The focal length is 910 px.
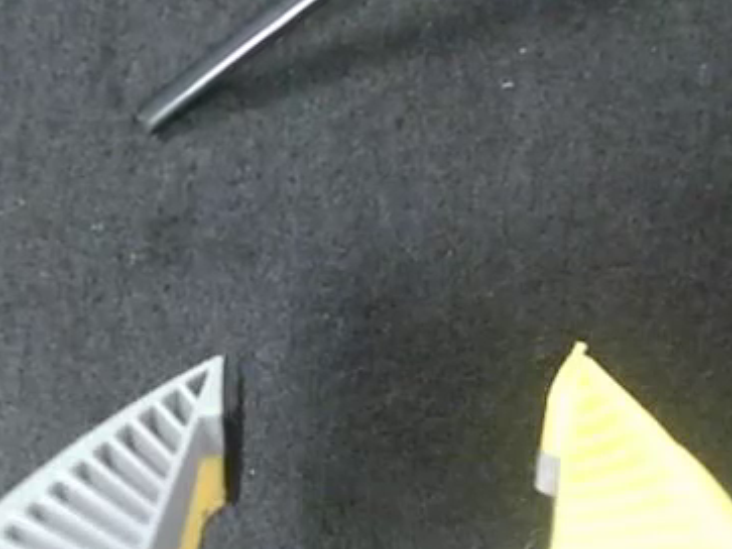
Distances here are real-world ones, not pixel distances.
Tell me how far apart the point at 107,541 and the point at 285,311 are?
6.7 centimetres

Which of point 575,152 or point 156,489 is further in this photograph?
point 575,152

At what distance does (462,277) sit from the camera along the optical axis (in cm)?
15.3

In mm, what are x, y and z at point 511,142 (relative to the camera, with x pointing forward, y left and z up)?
(154, -24, 22)

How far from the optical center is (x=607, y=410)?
4.71 inches

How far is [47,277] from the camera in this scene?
15.1 centimetres

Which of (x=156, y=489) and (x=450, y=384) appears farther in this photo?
(x=450, y=384)

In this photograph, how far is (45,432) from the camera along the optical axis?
0.493ft

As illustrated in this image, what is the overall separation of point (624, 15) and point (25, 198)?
105 millimetres

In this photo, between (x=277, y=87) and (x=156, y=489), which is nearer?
(x=156, y=489)

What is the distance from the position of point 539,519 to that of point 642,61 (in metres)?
0.076

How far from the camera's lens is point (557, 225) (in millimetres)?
154

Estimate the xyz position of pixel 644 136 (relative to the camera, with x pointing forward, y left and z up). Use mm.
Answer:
(155, -45, 23)

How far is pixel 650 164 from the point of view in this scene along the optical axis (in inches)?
6.09

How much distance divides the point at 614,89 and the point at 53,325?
3.98 inches

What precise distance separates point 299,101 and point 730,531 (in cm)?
9.1

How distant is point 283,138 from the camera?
153 millimetres

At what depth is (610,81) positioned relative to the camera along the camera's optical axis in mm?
155

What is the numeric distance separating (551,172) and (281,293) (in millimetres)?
49

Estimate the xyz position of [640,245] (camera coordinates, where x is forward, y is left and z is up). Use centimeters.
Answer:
(15.4, -4.4, 0.5)

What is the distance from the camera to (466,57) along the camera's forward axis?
15.4 centimetres
